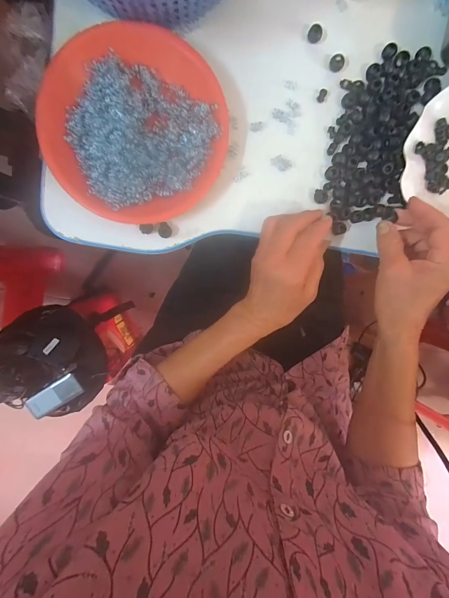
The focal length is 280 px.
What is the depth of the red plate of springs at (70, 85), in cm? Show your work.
Endpoints: (130, 21), (130, 224)
Real size: about 21.9 cm
Apparent size = 224 - 21 = 203 px
Distance = focal length * real size / apparent size = 280 * 21.9 / 203 = 30.2 cm
